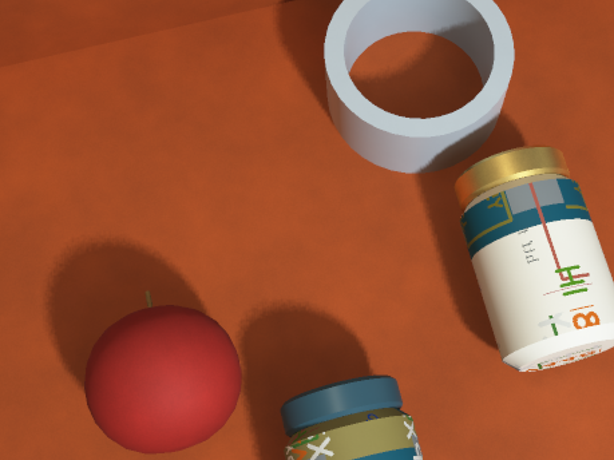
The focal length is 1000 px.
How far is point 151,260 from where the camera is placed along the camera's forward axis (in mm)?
523

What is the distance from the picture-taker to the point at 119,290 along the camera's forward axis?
51.8 cm

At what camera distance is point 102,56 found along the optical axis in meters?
0.56

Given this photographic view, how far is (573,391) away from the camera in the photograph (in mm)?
490

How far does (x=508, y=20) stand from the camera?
1.824 feet

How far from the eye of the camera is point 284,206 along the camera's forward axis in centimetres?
52.8

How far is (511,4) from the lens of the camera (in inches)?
22.01

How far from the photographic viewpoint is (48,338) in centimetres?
51.2

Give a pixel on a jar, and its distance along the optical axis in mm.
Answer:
(538, 260), 450 mm
